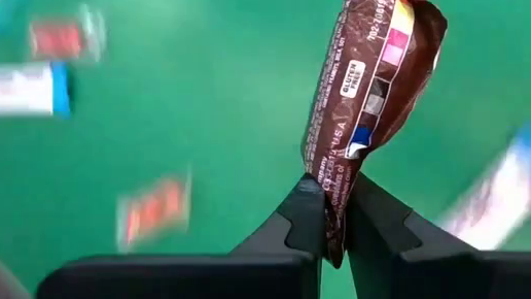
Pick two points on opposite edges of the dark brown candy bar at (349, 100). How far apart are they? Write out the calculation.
Real size ≈ 2.3 cm
Opposite edges: (317, 89), (406, 119)
Size in the image = √((406 - 317)² + (119 - 89)²) = 94 px
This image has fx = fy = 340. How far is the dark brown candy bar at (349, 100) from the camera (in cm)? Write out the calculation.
Distance from the camera = focal length · real size / size in the image = 340 · 2.3 / 94 = 8.3 cm
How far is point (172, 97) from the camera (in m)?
0.25
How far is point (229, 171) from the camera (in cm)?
24.1
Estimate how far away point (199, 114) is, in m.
0.25
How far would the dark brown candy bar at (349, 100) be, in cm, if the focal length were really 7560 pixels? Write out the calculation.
Distance from the camera = focal length · real size / size in the image = 7560 · 2.3 / 94 = 185.0 cm
